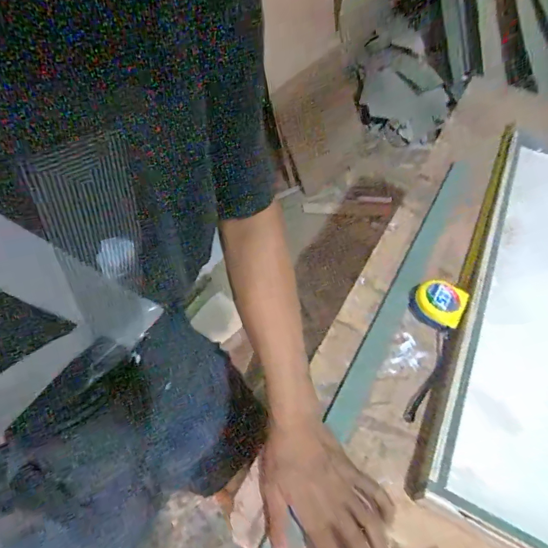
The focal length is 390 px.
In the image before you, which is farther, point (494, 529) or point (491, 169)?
point (491, 169)

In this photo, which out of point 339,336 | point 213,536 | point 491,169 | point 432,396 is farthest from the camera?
point 213,536

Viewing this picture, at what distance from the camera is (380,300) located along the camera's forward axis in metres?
0.584

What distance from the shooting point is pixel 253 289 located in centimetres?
41.6

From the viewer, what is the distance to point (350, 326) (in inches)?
21.81

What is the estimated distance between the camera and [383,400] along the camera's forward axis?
484mm

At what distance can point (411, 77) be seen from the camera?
2.340 m

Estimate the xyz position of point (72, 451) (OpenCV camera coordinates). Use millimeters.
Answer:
(-211, 186, 408)

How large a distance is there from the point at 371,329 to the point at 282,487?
24.9cm

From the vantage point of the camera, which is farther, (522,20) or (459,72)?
(459,72)

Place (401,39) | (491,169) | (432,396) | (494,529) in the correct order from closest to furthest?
(494,529)
(432,396)
(491,169)
(401,39)

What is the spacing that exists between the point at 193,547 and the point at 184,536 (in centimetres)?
3.7

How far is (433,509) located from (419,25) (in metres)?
2.700

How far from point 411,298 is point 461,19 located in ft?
7.528

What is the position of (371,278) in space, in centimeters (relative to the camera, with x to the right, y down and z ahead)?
(15.1, 0.7, 60.7)

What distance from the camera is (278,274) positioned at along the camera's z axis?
1.348 ft

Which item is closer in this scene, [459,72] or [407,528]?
[407,528]

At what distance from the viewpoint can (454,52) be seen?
2060mm

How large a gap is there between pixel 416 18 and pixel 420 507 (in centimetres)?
268.7

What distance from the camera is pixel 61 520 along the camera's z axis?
0.419m

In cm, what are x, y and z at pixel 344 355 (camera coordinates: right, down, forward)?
(9.5, 11.0, 52.6)

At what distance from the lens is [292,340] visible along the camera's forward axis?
410mm
